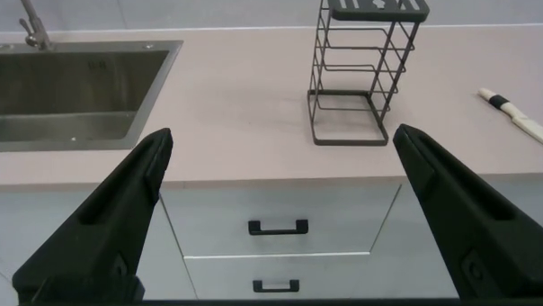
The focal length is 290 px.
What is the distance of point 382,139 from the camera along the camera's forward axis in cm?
46.0

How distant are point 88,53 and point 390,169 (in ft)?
2.382

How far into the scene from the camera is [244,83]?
584mm

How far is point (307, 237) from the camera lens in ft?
1.672

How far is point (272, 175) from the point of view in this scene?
1.303 feet

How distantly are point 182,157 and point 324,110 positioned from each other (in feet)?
0.837

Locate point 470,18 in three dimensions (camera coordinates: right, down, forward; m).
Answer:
(0.571, -0.386, 0.846)

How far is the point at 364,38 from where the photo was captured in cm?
76.5

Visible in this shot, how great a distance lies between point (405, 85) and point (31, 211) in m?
0.687

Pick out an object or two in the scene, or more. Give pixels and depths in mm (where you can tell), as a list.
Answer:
- rack [362, 65]
- knife [518, 116]: 498 mm

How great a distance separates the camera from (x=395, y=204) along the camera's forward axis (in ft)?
1.490

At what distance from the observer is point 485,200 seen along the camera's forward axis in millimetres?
87

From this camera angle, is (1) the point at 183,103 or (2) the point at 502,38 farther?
(2) the point at 502,38

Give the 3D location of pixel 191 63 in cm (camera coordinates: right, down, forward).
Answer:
(-18.0, -19.9, 64.6)

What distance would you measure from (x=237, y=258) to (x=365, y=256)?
0.810ft

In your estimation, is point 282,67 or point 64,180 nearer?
point 64,180

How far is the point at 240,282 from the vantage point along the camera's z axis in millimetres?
635

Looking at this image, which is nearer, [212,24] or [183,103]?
[183,103]
